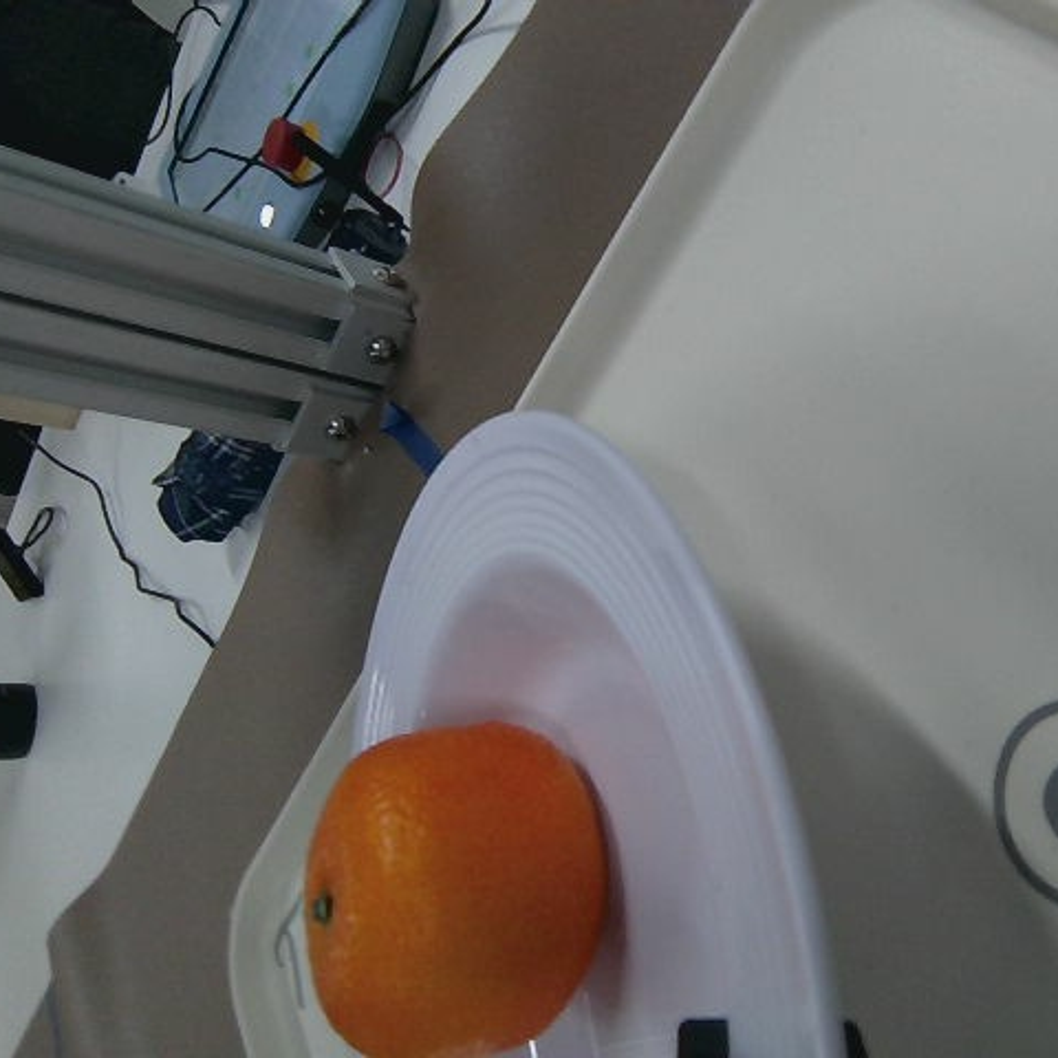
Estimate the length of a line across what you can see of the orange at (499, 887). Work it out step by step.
Real size ~ 6.0 cm
Opposite edges: (304, 908), (611, 876)
Size in pixels = sqrt((611 - 304)**2 + (908 - 876)**2) = 309 px
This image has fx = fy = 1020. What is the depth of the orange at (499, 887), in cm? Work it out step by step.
Distance = focal length * real size / size in pixels = 1020 * 6.0 / 309 = 19.8 cm
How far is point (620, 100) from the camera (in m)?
0.287
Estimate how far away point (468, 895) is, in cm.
18.7
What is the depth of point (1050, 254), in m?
0.191
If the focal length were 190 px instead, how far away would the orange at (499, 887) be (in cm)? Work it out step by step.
Distance = focal length * real size / size in pixels = 190 * 6.0 / 309 = 3.7 cm
